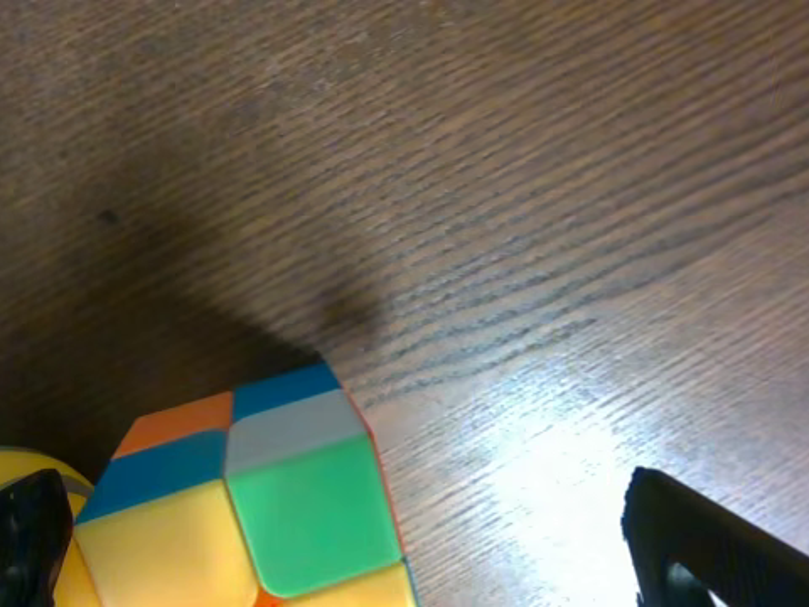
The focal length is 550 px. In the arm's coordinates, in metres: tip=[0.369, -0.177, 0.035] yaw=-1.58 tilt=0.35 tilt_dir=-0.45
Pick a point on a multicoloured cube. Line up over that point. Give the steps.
Multicoloured cube: pixel (253, 496)
Where the gripper would land: (331, 502)
Error right in the picture ≈ -0.013 m
Error up in the picture ≈ 0.006 m
Picture right, in the arm's axes = (cos(yaw), sin(yaw)) = (cos(-1.58), sin(-1.58)) = (-0.009, -1.000)
Picture up, in the arm's axes = (-sin(yaw), cos(yaw)) = (1.000, -0.009)
Move = error right * picture right + error up * picture up = -0.013 * (-0.009, -1.000) + 0.006 * (1.000, -0.009) = (0.006, 0.013) m
New position = tip + move = (0.369, -0.177) + (0.006, 0.013) = (0.375, -0.164) m
Distance to move = sqrt(0.006^2 + 0.013^2) = 0.014 m
Lined up before moving (within 0.02 m)? 0.014 < 0.02, so yes
